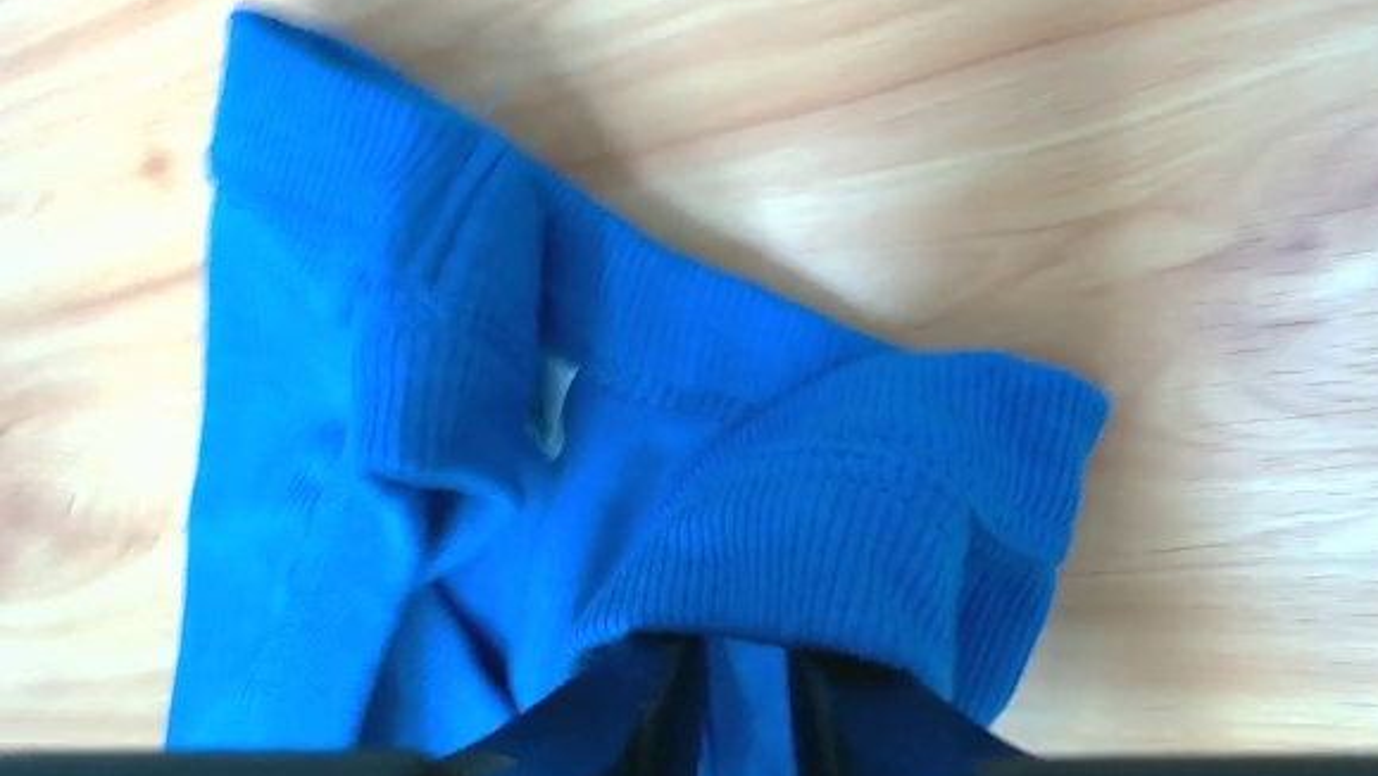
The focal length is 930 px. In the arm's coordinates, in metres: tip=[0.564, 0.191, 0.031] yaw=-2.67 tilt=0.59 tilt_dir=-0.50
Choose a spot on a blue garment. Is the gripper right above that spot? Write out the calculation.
Blue garment: at (424, 529)
Where the gripper would land: (754, 566)
Gap right in the image ≈ -0.042 m
Gap up in the image ≈ 0.012 m
Image right, in the arm's axes = (cos(yaw), sin(yaw)) = (cos(-2.67), sin(-2.67)) = (-0.891, -0.454)
Image up, in the arm's axes = (-sin(yaw), cos(yaw)) = (0.454, -0.891)
Move = gap right · image right + gap up · image up = -0.042 · (-0.891, -0.454) + 0.012 · (0.454, -0.891) = (0.043, 0.008) m
Goal = tip + move = (0.564, 0.191) + (0.043, 0.008) = (0.607, 0.199) m
Length of the move = √(0.043² + 0.008²) = 0.044 m
Lined up (within 0.02 m)? 0.044 ≥ 0.02, so no
